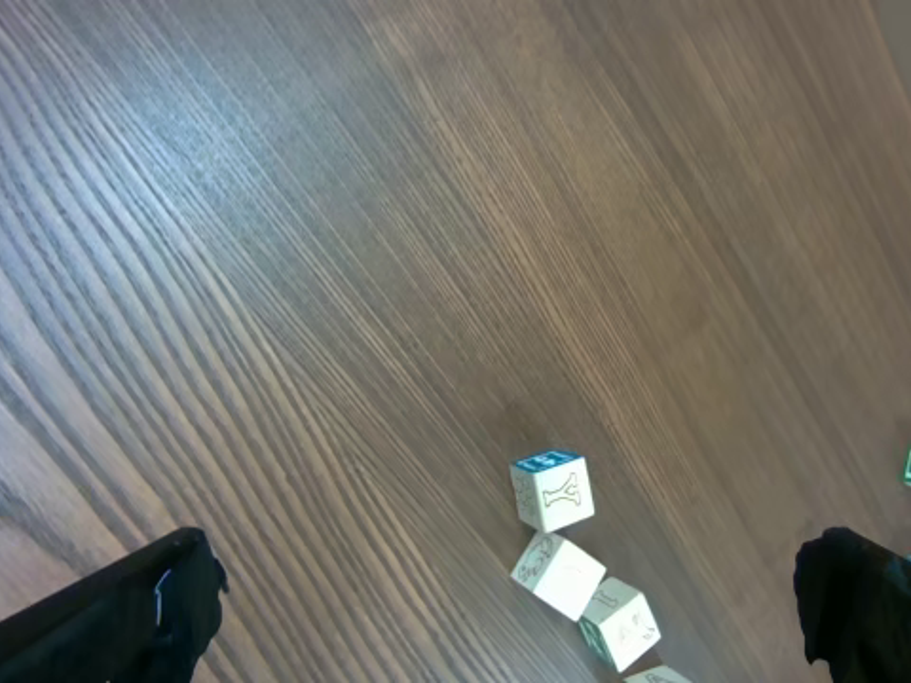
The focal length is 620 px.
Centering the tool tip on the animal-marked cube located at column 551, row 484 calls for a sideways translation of 0.7 in to the right.
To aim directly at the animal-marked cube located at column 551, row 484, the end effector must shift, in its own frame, down.
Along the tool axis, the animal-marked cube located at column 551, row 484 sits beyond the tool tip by 6.6 in.
